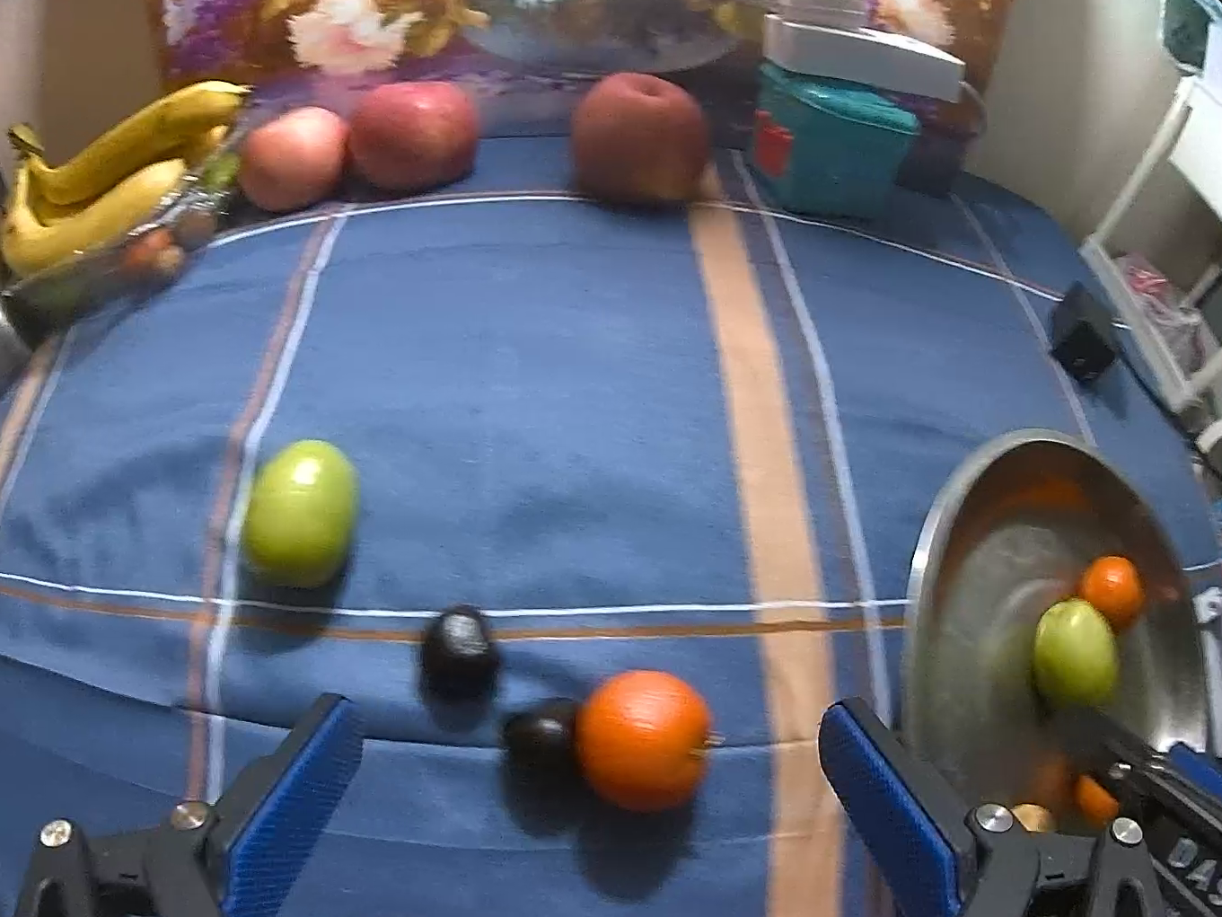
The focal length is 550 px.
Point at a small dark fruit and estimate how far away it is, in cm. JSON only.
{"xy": [459, 651], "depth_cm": 15.6}
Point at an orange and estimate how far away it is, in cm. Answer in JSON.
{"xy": [644, 733], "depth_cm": 13.4}
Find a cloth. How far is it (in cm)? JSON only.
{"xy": [668, 441], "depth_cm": 20.0}
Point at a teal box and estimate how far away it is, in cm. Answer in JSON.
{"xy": [828, 145], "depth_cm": 22.4}
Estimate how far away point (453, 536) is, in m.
0.19
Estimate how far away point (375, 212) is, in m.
0.25
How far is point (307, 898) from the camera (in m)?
0.14
